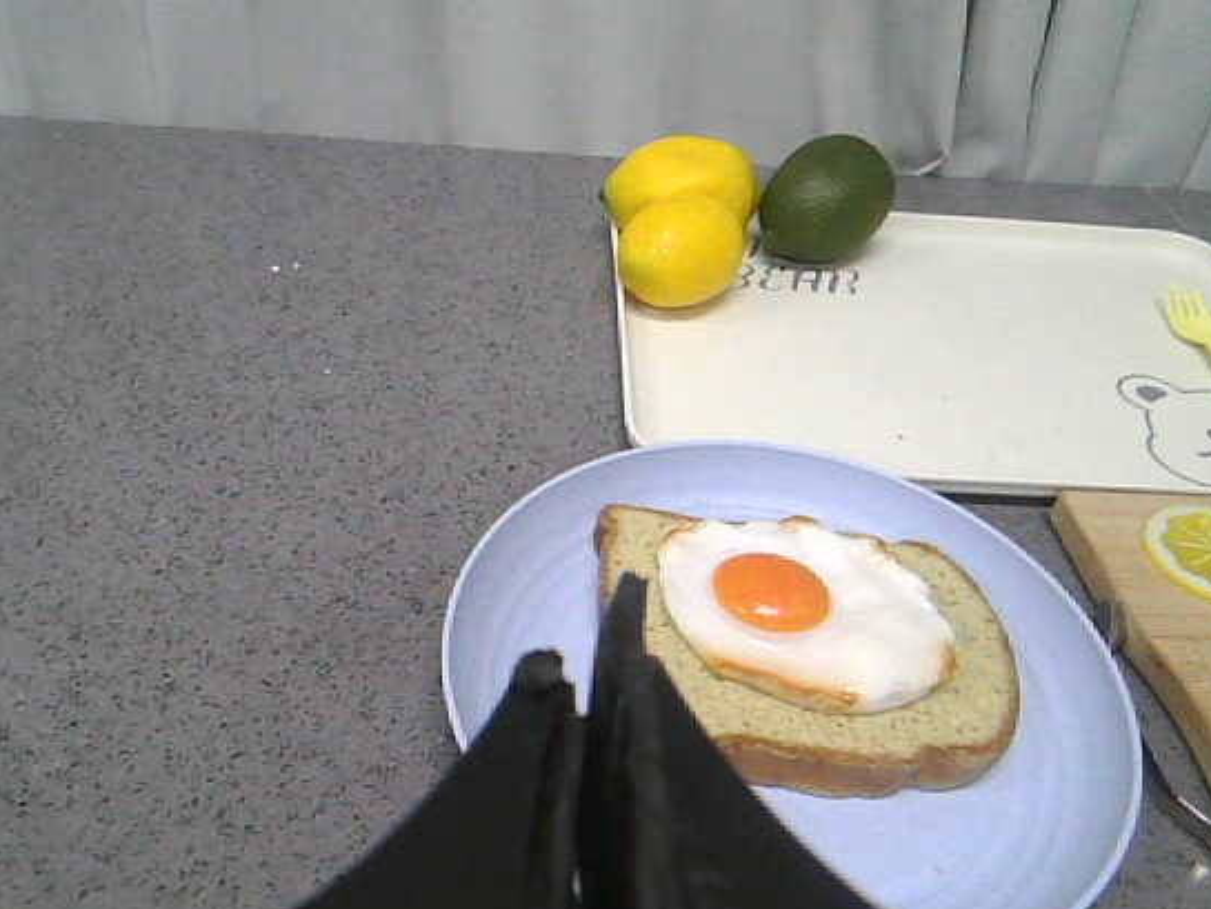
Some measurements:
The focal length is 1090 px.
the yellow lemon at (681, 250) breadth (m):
0.07
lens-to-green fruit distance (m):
0.59
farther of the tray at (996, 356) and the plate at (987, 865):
tray
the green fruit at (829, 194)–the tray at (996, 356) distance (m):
0.12
